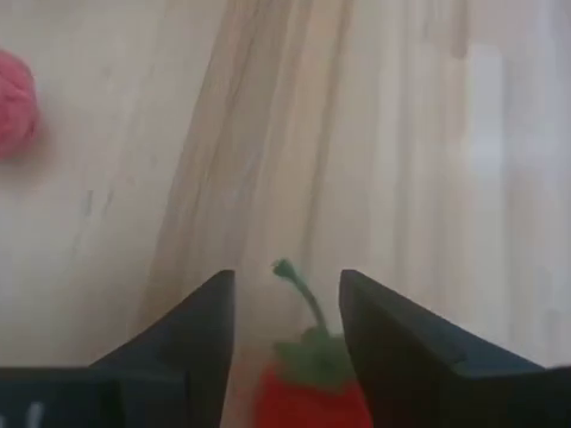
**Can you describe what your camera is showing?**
My dark gripper fingers are on either side of a red object with a green top and stem on a striped wooden surface, with a pinkish-red rounded object at the left edge.

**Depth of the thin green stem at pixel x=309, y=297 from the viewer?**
~138 mm

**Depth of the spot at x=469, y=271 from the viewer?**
~167 mm

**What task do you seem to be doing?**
I seem to be reaching to grasp a red object with a green stem.

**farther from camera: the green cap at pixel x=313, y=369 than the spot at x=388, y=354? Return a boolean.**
true

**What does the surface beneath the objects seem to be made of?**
Light-coloured wood

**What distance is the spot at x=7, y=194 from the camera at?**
~108 mm

